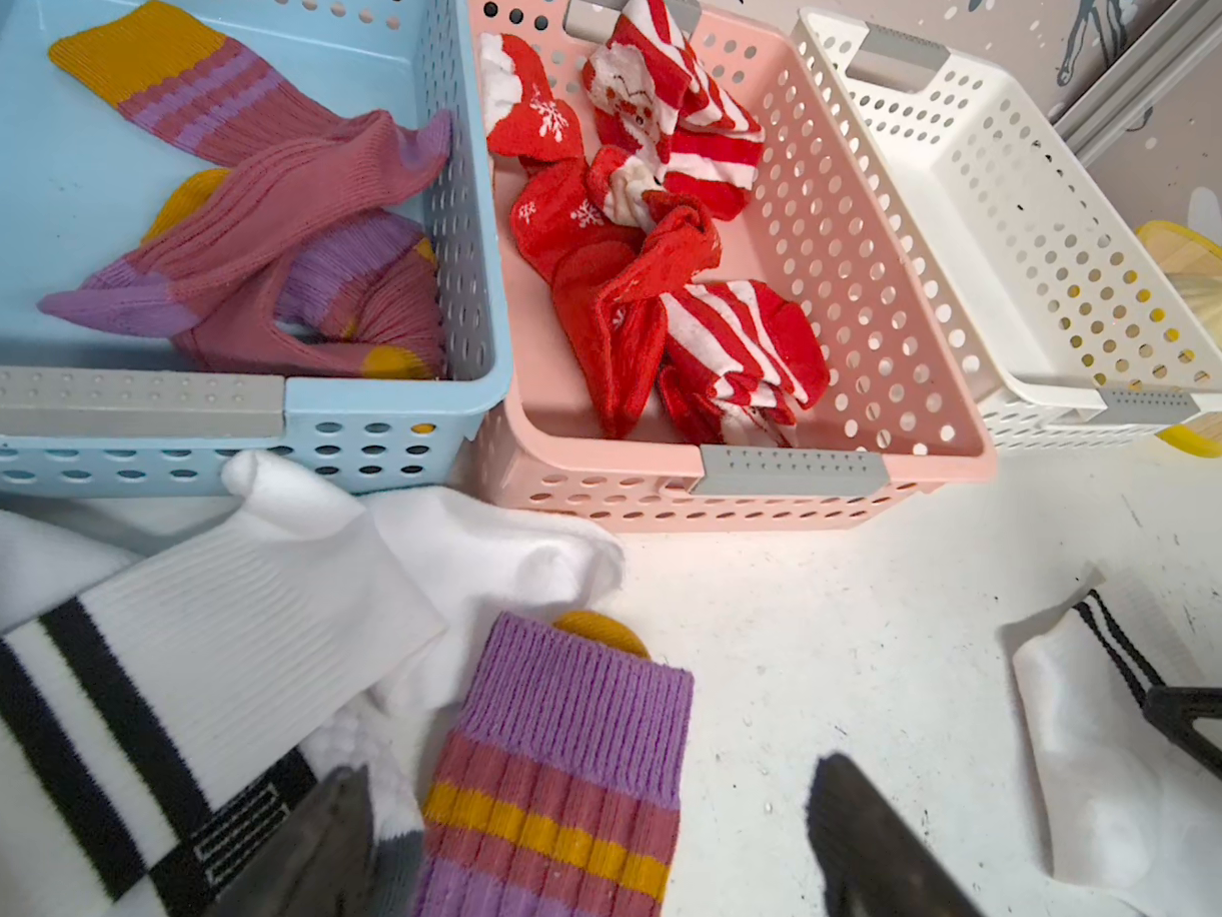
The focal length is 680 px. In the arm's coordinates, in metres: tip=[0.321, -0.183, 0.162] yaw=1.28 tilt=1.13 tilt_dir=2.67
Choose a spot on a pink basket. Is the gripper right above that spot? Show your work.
Pink basket: at (864, 420)
Where the gripper would land: (423, 863)
Error right in the image ≈ 0.192 m
Error up in the image ≈ 0.178 m
Image right, in the arm's axes = (cos(yaw), sin(yaw)) = (cos(1.28), sin(1.28)) = (0.287, 0.958)
Image up, in the arm's axes = (-sin(yaw), cos(yaw)) = (-0.958, 0.287)
Move = error right × image right + error up × image up = 0.192 × (0.287, 0.958) + 0.178 × (-0.958, 0.287) = (-0.115, 0.235) m
New position = tip + move = (0.321, -0.183) + (-0.115, 0.235) = (0.206, 0.052) m
Length of the move = √((-0.115)² + 0.235²) = 0.262 m
Lined up (within 0.02 m)? 0.262 ≥ 0.02, so no
